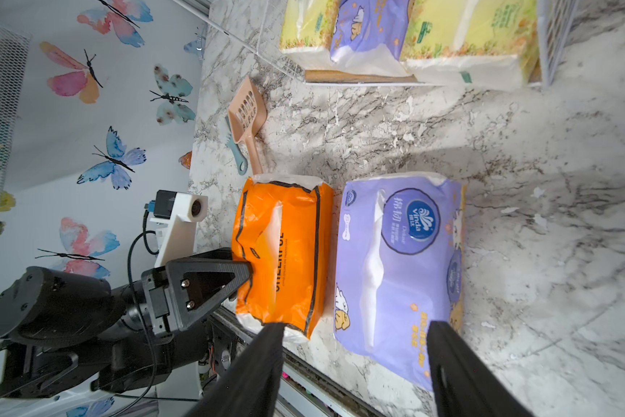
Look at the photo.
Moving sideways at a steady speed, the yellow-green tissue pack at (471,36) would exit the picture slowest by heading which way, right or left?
left

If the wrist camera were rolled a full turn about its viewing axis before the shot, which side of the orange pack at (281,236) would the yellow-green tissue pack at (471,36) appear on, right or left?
right

